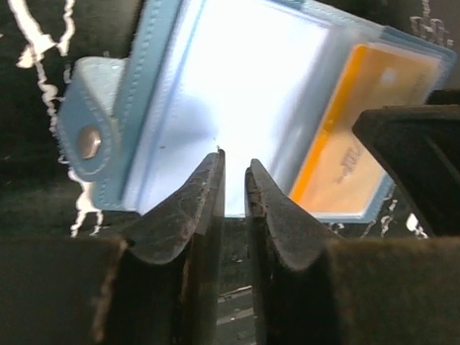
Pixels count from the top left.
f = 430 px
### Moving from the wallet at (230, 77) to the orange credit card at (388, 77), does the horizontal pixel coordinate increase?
yes

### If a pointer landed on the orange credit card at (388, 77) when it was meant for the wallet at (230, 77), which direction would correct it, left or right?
left

